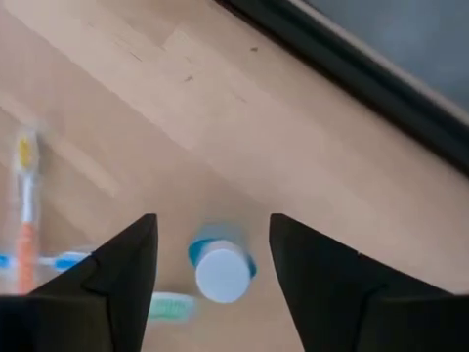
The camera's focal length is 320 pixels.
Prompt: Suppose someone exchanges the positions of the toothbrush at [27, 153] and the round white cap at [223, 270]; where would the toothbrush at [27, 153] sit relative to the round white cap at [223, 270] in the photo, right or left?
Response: right

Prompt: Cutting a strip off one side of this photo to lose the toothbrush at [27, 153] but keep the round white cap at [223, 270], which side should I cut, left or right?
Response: left

